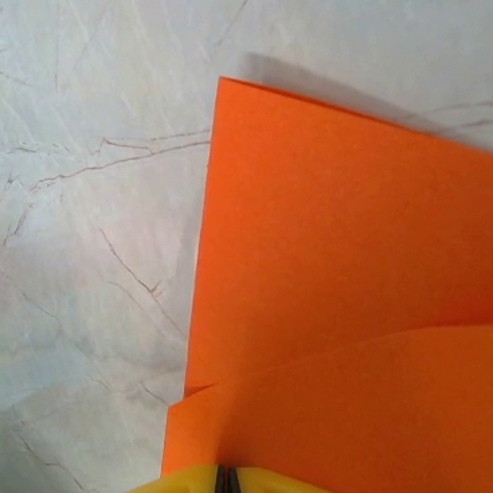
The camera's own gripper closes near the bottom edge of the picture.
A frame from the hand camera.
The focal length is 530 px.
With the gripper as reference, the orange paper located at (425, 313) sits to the right.
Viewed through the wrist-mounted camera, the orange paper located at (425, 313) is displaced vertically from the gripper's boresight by 4 cm up.
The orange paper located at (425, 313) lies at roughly 6 cm from the camera.
